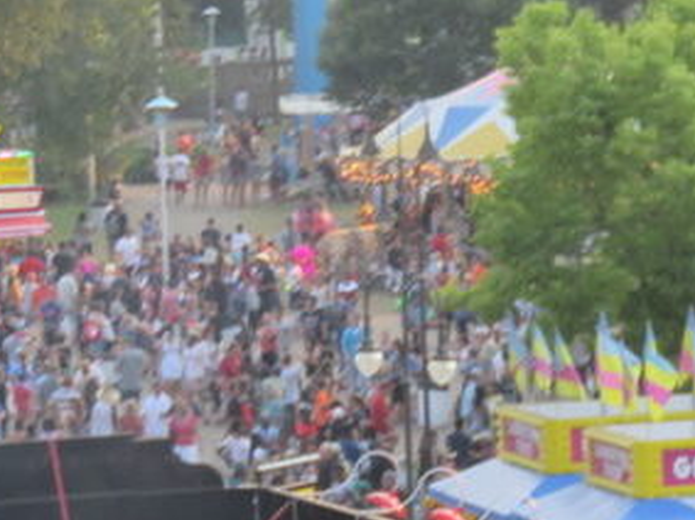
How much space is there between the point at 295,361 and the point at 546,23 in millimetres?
8036

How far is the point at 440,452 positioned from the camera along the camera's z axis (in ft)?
134

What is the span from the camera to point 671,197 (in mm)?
38957

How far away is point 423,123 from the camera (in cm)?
5463

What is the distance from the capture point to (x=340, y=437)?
39963mm

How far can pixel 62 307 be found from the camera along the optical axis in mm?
52836

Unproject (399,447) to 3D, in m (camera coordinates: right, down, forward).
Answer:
(0.64, 2.32, 41.20)

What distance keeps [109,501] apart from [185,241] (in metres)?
38.2

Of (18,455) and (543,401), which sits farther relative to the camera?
(543,401)

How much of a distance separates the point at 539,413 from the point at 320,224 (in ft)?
92.8

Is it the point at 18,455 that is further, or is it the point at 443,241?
the point at 443,241

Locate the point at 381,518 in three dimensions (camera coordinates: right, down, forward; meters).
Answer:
(0.23, 1.74, 22.34)

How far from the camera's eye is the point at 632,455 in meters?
31.1

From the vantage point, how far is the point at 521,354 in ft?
134

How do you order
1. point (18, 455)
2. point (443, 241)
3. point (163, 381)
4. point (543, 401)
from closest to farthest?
point (18, 455) → point (543, 401) → point (163, 381) → point (443, 241)

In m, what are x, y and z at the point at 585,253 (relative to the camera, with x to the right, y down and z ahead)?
(2.88, -0.07, 40.21)

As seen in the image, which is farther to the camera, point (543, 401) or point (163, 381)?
point (163, 381)

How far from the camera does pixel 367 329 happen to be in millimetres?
45059

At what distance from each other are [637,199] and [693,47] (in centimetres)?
305

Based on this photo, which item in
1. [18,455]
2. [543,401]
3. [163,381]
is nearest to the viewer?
[18,455]

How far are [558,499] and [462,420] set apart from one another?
9.14m

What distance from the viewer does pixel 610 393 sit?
110 ft

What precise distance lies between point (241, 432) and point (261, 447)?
1425 mm
